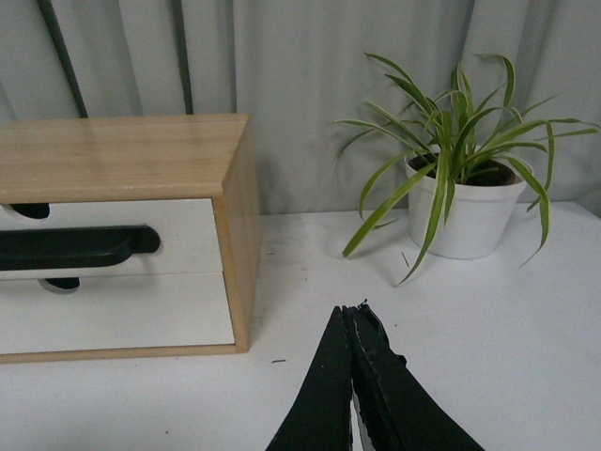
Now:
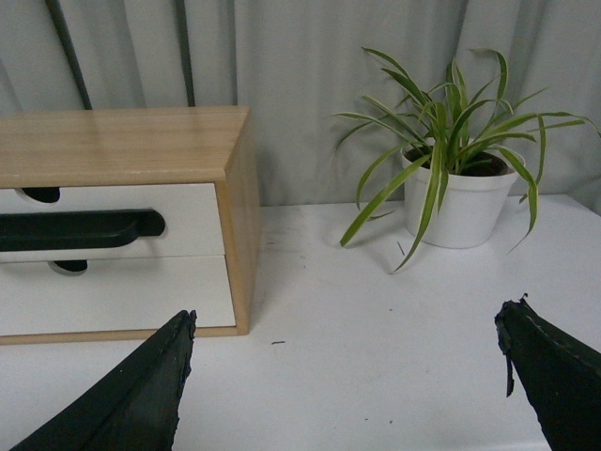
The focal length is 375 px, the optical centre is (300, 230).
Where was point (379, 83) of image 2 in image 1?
[383, 89]
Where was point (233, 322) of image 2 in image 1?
[232, 340]
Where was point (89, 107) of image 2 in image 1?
[85, 115]
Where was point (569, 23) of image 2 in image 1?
[579, 28]
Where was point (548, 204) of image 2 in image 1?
[557, 212]
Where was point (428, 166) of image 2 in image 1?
[434, 175]
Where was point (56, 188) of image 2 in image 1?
[46, 204]
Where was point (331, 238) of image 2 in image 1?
[334, 248]
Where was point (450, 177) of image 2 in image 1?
[456, 186]
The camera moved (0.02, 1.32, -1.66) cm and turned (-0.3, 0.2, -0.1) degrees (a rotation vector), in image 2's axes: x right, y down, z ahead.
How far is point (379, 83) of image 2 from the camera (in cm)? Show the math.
In image 1: (383, 89)
Lens distortion: small
Without the rotation = (383, 89) rotated by (0.3, -0.2, 0.1) degrees = (382, 87)
Parallax in y = 87 - 83 = 4 px, too small to triangulate
Depth by eye ≈ 59.7 cm
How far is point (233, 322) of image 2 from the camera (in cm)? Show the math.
In image 1: (232, 340)
Lens distortion: small
Without the rotation = (232, 340) rotated by (0.3, -0.2, 0.1) degrees = (231, 338)
Parallax in y = 338 - 322 = 16 px
Pixels from centre = 338 - 230 = 108 px
Depth = (focal length × move down - pixels from centre × move ahead) / parallax = (375 × 1.32 - 108 × (-1.66)) / 16 = (495 - (-179.28)) / 16 = 674.28 / 16 = 42.1 cm
